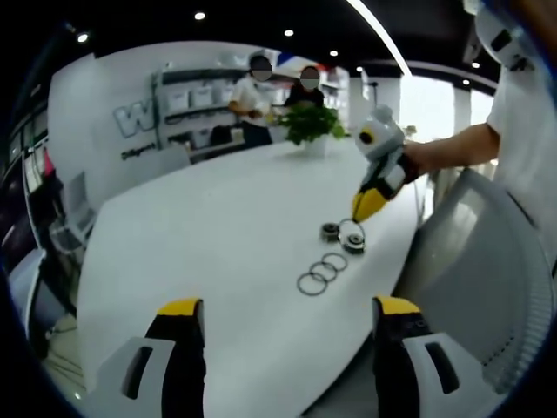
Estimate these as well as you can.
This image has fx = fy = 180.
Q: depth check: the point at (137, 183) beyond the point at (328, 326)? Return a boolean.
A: True
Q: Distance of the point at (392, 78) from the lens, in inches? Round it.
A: Approx. 140 in.
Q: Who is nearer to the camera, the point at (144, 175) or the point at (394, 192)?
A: The point at (394, 192).
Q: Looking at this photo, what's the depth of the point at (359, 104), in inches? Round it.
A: Approx. 171 in.
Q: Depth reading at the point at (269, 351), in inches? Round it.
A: Approx. 7 in.
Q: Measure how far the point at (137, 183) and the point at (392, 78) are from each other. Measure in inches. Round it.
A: Approx. 238 in.
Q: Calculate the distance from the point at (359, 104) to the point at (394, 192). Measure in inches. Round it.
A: Approx. 217 in.
